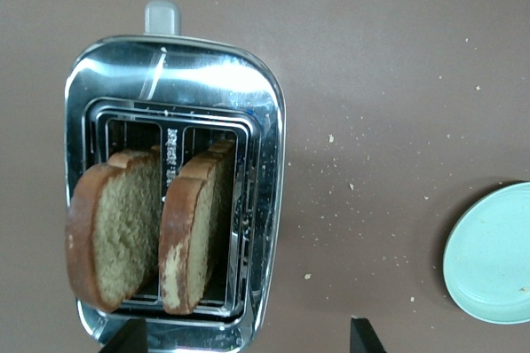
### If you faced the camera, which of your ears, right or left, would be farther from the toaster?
left

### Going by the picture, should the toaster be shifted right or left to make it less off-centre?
right

